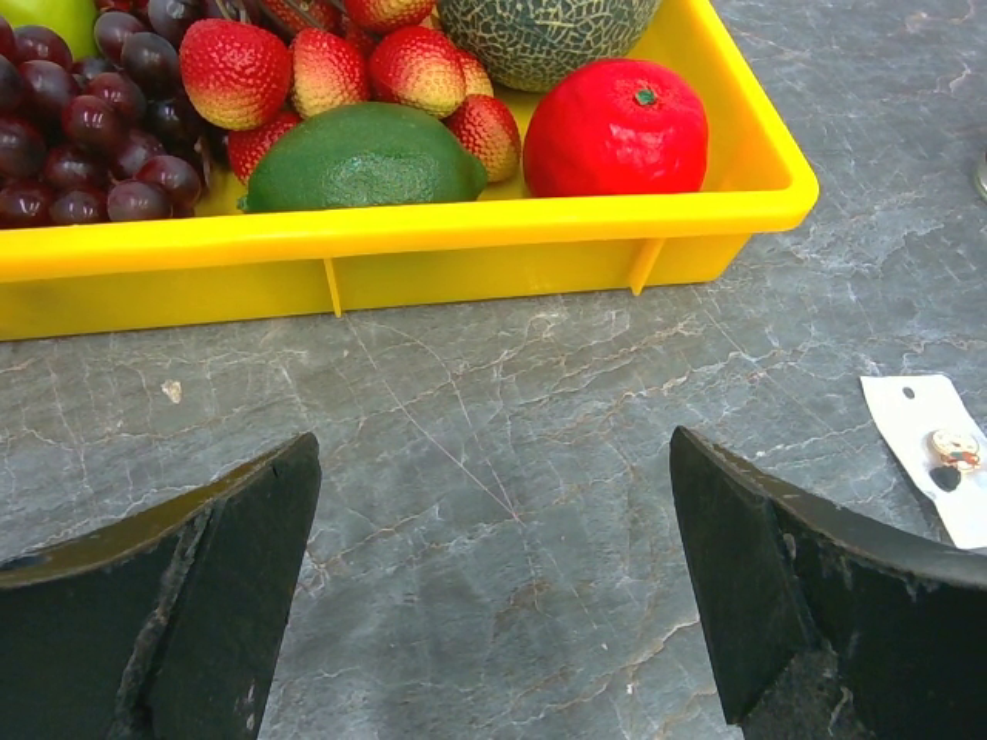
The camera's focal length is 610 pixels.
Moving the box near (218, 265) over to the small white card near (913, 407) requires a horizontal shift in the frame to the right.
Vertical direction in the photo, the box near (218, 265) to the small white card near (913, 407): down.
